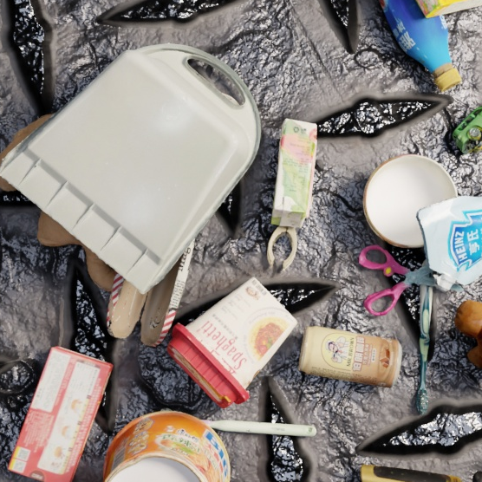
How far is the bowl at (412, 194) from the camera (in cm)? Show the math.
Edge pixels: (434, 160), (381, 239)
Actual size across the line of sight ≈ 11.6 cm
Size in pixels = √((434 - 381)² + (239 - 160)²) = 95 px
Focal length ≈ 800 px
Distance from the camera = focal length · actual size / size in pixels = 800 · 11.6 / 95 = 97.7 cm
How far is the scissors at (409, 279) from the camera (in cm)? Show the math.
Edge pixels: (359, 255), (462, 290)
Actual size across the line of sight ≈ 13.4 cm
Size in pixels = √((462 - 359)² + (290 - 255)²) = 109 px
Distance from the camera = focal length · actual size / size in pixels = 800 · 13.4 / 109 = 98.3 cm
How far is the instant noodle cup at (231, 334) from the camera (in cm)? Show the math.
Edge pixels: (191, 379), (276, 298)
Actual size across the line of sight ≈ 13.6 cm
Size in pixels = √((276 - 191)² + (379 - 298)²) = 117 px
Distance from the camera = focal length · actual size / size in pixels = 800 · 13.6 / 117 = 93.0 cm
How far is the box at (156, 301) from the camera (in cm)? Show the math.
Edge pixels: (194, 241), (112, 336)
Actual size across the line of sight ≈ 15.0 cm
Size in pixels = √((194 - 112)² + (336 - 241)²) = 125 px
Distance from the camera = focal length · actual size / size in pixels = 800 · 15.0 / 125 = 96.0 cm
